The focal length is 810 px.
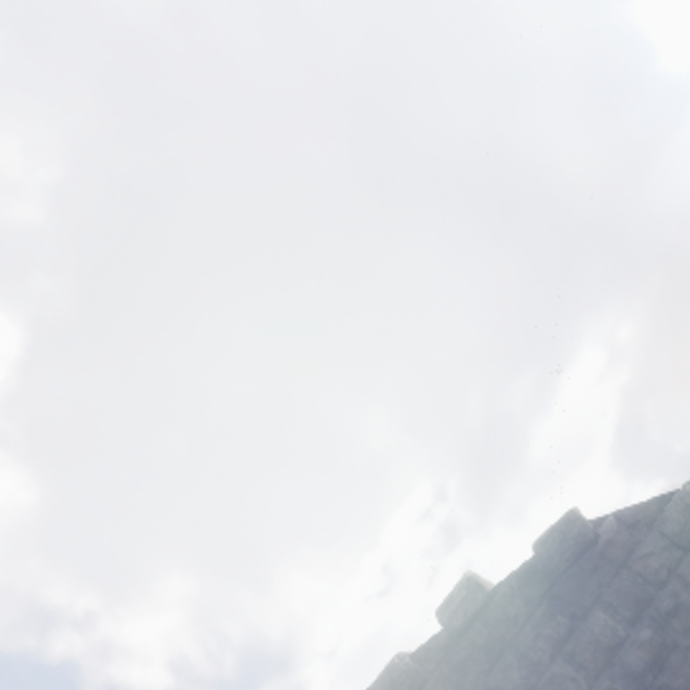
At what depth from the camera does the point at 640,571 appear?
918 centimetres

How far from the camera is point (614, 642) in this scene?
9.09 meters

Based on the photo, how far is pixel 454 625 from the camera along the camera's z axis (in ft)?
32.5

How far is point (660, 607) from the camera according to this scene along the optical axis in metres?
8.97

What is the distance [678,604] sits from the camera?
29.2 ft

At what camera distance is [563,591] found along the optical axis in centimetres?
950

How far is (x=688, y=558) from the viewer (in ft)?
29.5

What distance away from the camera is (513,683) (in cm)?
947

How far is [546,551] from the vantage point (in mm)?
9650
